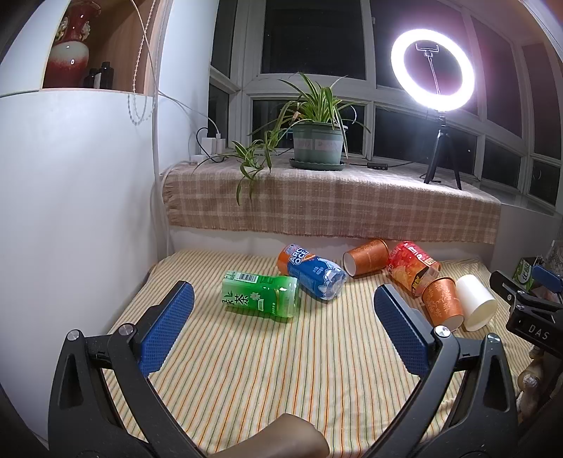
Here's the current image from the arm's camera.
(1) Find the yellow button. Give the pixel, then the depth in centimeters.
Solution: not in frame
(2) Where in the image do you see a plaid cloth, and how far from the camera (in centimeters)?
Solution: column 330, row 204, 44.8 centimeters
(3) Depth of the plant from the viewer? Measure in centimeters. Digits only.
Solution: 48.1
